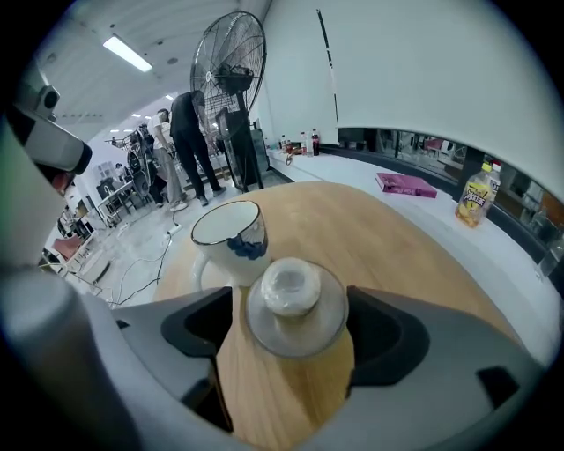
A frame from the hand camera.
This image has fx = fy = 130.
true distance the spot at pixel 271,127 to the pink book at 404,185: 231 centimeters
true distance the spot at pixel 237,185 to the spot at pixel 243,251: 192 centimeters
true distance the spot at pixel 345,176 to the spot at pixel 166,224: 202 centimeters
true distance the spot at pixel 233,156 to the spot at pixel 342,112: 134 centimeters
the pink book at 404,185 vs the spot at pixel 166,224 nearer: the pink book at 404,185
